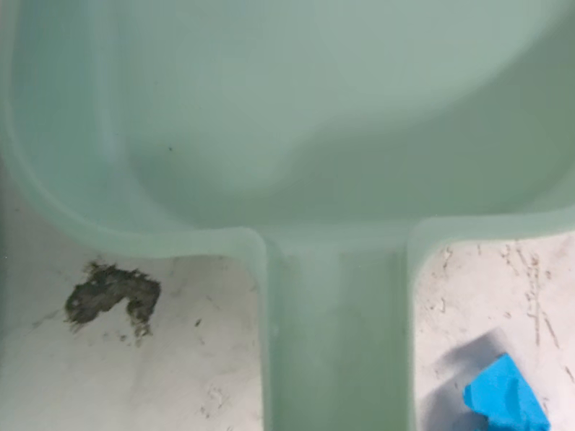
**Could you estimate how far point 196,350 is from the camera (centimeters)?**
Its depth is about 15.8 cm.

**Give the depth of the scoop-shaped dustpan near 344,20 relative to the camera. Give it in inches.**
5.6 in.

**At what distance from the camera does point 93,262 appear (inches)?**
6.5 in or so.

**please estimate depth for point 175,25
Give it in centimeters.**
Roughly 14.9 cm from the viewpoint.

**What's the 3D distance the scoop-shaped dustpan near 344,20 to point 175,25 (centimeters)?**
roughly 4.8 cm

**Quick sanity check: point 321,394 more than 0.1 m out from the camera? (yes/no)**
no

